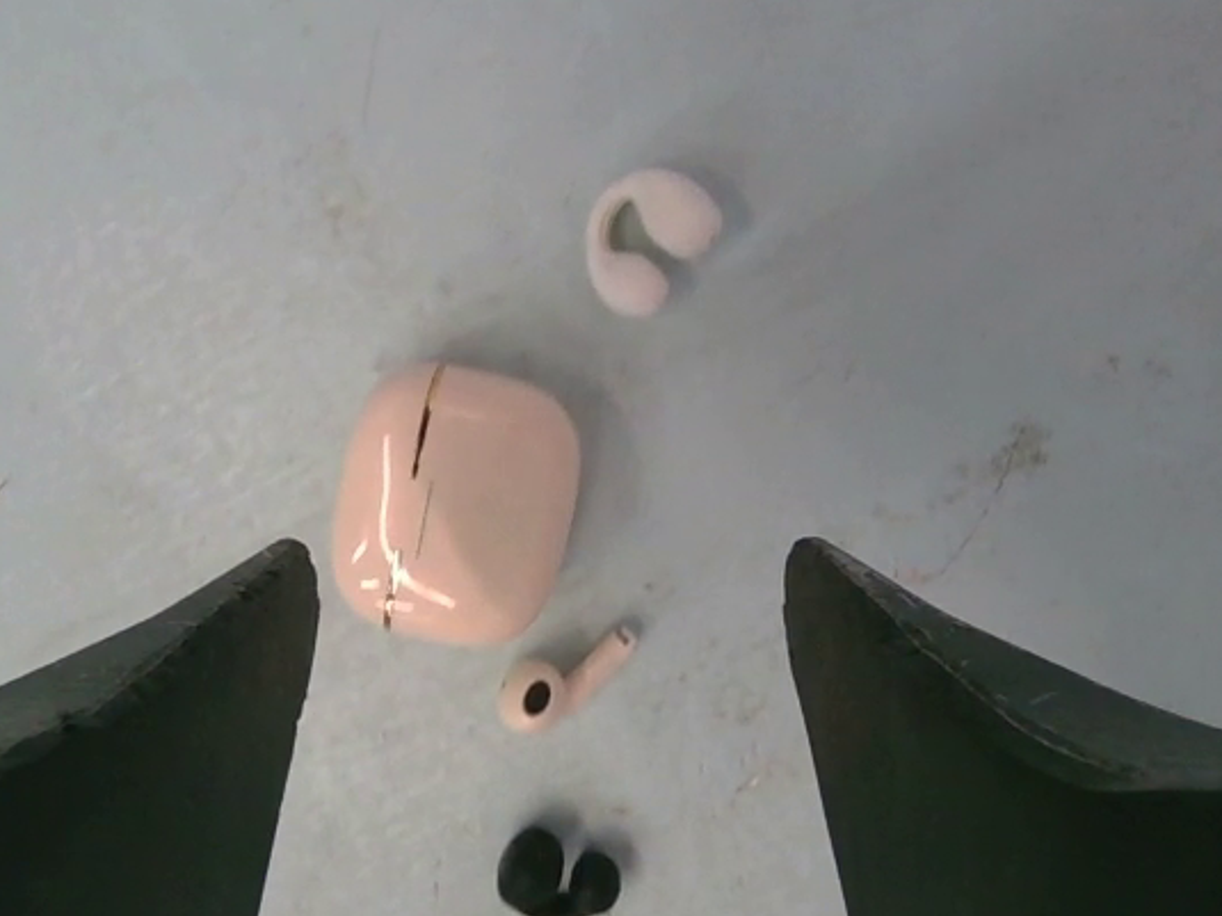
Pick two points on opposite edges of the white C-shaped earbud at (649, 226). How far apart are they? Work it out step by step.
Actual span ≈ 2.7 cm
Edges: (597, 291), (690, 178)
Span in the image = √((690 − 597)² + (291 − 178)²) = 146 px
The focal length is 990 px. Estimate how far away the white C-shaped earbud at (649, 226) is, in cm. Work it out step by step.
Depth = focal length × actual span / span in the image = 990 × 2.7 / 146 = 18.3 cm
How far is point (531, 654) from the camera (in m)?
0.211
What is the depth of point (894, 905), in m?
0.103
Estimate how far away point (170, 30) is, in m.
0.189
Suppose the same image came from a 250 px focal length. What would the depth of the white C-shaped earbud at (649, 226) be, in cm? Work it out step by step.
Depth = focal length × actual span / span in the image = 250 × 2.7 / 146 = 4.6 cm
